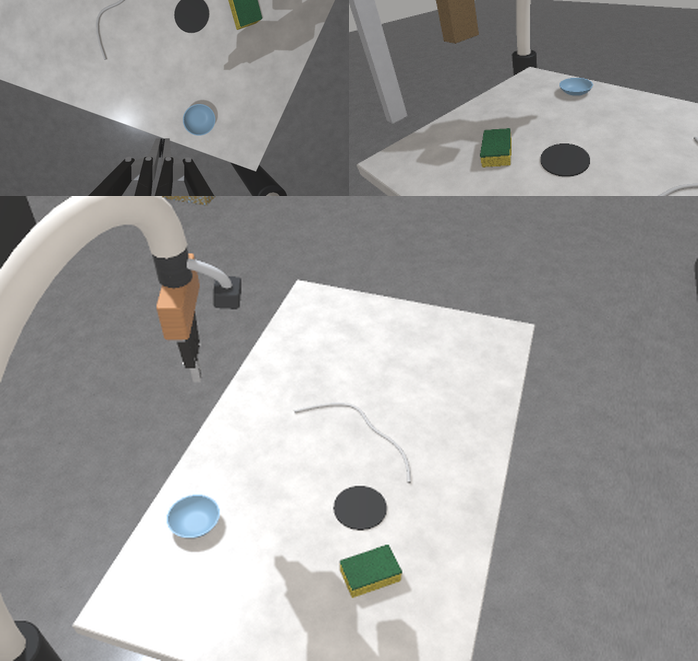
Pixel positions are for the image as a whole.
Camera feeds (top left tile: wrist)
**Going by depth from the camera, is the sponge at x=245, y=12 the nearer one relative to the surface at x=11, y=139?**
yes

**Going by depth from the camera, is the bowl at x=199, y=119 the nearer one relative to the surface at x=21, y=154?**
yes

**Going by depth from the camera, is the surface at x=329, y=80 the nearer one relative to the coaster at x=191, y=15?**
no

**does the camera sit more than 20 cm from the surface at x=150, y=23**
yes

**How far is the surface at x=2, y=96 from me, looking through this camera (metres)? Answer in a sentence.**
In camera coordinates, the surface at x=2, y=96 has a depth of 1.085 m.

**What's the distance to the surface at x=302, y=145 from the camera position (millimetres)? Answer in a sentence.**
The z-distance from the camera to the surface at x=302, y=145 is 1080 mm.

